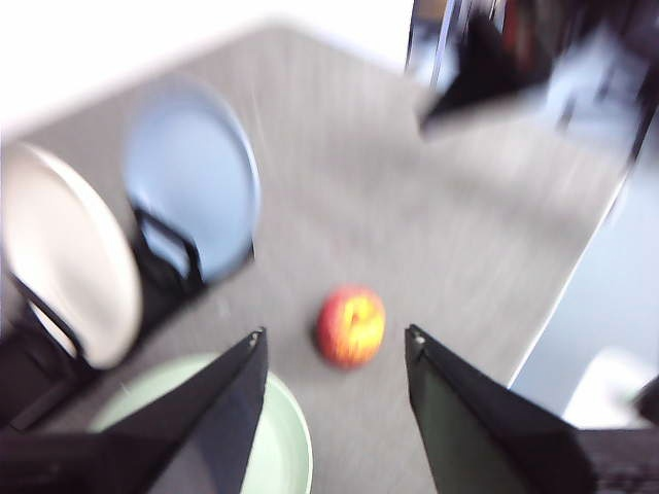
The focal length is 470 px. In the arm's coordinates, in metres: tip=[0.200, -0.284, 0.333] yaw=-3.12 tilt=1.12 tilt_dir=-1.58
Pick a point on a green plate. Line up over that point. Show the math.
Green plate: at (280, 465)
Going straight down, the gripper lands: below the image
Offset right in the image ≈ -0.036 m
Offset up in the image ≈ 0.077 m
Image right, in the arm's axes = (cos(yaw), sin(yaw)) = (cos(-3.12), sin(-3.12)) = (-1.000, -0.022)
Image up, in the arm's axes = (-sin(yaw), cos(yaw)) = (0.022, -1.000)
Move = offset right × image right + offset up × image up = -0.036 × (-1.000, -0.022) + 0.077 × (0.022, -1.000) = (0.038, -0.076) m
Target = tip + move = (0.200, -0.284) + (0.038, -0.076) = (0.238, -0.360) m
Distance to move = √(0.038² + (-0.076)²) = 0.085 m
Lined up to begin with (within 0.02 m)? 0.085 ≥ 0.02, so no
